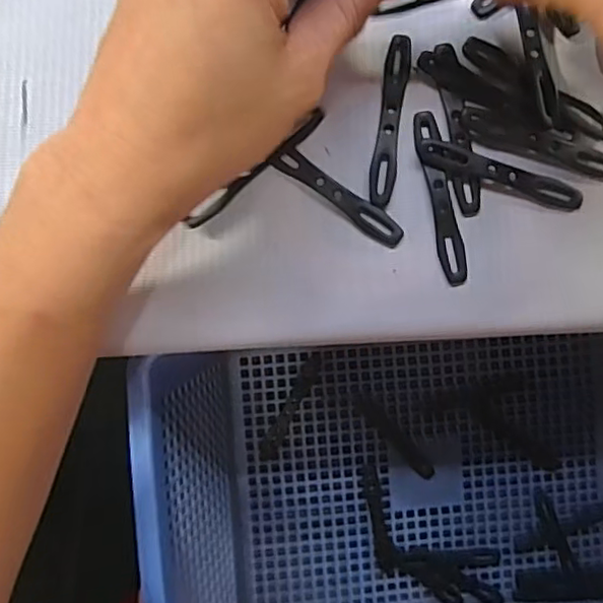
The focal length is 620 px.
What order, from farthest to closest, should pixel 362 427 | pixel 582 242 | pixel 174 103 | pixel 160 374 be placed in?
pixel 362 427 → pixel 160 374 → pixel 582 242 → pixel 174 103

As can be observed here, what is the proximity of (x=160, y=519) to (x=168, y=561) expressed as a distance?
0.022 metres

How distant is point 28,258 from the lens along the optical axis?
18.1 centimetres

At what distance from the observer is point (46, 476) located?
25.1 centimetres

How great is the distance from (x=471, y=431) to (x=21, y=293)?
30.8cm

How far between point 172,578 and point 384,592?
15.8 centimetres

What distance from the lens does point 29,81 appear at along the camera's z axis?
25.1 centimetres

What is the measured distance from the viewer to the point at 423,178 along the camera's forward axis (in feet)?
0.781

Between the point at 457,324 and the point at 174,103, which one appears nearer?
the point at 174,103

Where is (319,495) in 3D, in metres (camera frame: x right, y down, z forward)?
(0.014, 0.123, 0.418)

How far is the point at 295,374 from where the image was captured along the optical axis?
1.332 feet

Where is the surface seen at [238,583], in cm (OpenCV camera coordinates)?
(-3.7, 17.5, 42.3)

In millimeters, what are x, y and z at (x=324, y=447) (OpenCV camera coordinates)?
(17, 91, 414)

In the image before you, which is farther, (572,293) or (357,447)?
(357,447)

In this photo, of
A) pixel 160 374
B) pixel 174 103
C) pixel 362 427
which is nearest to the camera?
pixel 174 103

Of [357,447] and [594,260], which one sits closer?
[594,260]

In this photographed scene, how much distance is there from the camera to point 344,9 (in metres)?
0.186

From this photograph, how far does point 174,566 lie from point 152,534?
0.098 ft

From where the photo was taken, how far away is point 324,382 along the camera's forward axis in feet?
1.331

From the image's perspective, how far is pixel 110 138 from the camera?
0.172 meters

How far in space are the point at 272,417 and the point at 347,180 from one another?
213 mm

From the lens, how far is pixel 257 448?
0.415m

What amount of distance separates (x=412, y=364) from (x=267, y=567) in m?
0.159
